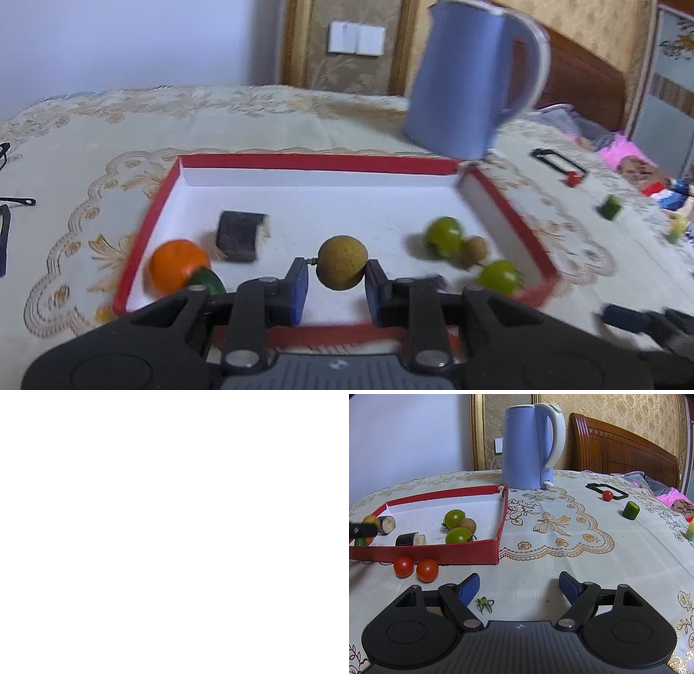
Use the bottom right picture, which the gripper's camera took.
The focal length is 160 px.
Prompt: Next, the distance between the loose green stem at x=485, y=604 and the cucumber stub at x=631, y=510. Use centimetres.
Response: I'd say 31.4 cm.

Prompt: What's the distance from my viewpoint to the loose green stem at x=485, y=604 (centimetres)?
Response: It's about 13.8 cm away.

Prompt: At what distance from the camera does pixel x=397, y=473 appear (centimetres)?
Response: The depth is 78.0 cm.

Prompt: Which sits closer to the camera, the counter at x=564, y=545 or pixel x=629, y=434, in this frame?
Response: I'd say the counter at x=564, y=545.

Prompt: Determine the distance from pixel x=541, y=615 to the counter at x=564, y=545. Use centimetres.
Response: Approximately 11.1 cm.

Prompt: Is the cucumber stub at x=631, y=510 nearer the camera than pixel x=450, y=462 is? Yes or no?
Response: yes

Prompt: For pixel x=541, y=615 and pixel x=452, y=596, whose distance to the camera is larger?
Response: It would be pixel x=541, y=615.

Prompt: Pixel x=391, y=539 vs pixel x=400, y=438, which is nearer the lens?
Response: The closer one is pixel x=391, y=539.

